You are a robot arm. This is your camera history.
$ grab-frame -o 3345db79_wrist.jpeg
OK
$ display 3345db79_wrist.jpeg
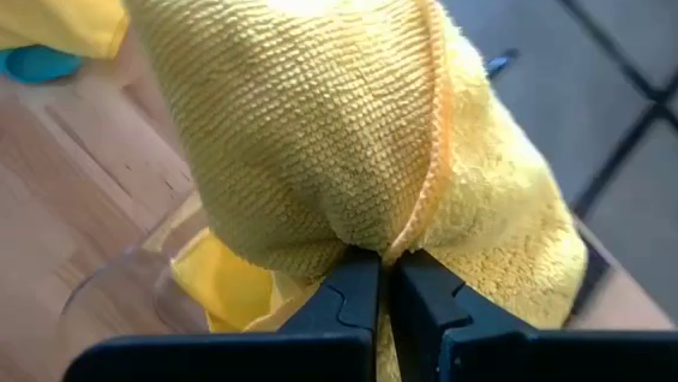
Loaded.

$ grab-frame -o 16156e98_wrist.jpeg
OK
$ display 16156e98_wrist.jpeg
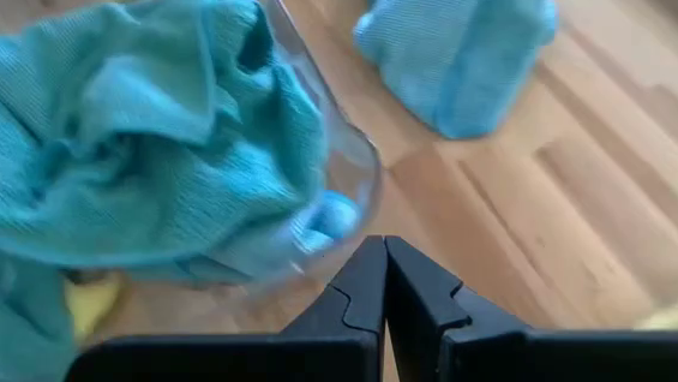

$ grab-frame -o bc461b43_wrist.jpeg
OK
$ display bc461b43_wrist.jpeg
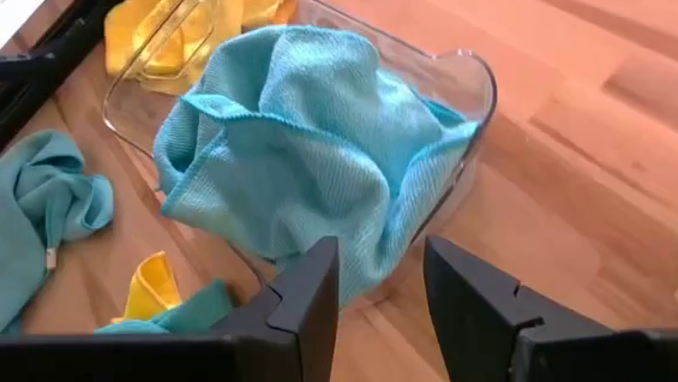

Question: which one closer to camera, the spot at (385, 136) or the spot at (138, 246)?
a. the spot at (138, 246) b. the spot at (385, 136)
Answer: b

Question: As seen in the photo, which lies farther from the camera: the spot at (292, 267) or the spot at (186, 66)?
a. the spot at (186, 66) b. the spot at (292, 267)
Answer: a

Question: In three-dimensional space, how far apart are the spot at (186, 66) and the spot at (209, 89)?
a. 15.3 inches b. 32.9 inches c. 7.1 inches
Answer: c

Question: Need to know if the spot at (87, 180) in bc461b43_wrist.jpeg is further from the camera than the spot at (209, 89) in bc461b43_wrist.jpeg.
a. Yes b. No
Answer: a

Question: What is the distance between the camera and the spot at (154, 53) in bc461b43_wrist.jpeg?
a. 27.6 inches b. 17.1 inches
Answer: b

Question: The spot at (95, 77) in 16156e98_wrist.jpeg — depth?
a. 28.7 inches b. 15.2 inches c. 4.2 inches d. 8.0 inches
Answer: d

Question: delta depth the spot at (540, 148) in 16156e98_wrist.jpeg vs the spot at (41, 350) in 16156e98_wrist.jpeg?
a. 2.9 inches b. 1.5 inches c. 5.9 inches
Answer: b

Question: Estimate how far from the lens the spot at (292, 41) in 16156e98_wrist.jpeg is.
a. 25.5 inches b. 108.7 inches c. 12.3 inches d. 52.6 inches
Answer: c

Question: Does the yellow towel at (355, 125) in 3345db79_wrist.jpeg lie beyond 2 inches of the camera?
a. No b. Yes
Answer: b

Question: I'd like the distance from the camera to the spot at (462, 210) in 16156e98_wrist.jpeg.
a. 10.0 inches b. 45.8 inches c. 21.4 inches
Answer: a

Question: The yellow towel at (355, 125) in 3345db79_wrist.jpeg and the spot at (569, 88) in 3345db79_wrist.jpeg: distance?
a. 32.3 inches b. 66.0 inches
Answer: b

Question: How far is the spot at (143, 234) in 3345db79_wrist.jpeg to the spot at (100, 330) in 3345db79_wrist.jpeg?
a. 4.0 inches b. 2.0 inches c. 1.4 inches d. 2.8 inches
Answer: d

